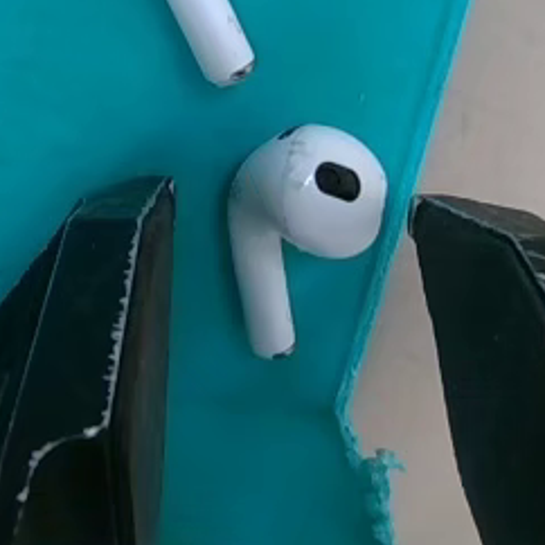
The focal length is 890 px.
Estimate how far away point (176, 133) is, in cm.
10.0
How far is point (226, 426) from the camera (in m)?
0.109
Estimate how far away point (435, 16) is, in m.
0.099
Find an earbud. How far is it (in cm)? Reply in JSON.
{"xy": [307, 190], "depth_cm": 9.1}
